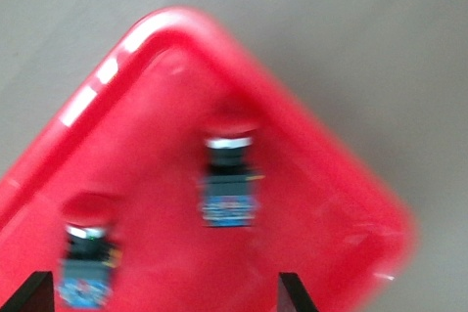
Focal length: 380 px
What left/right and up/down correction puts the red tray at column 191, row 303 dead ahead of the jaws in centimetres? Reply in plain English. The sideways and vertical offset from the gripper's axis to the red tray at column 191, row 303 is 1.0cm right and 8.8cm down.
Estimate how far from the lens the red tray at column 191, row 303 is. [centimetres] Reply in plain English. The depth of the red tray at column 191, row 303 is 31.3cm.
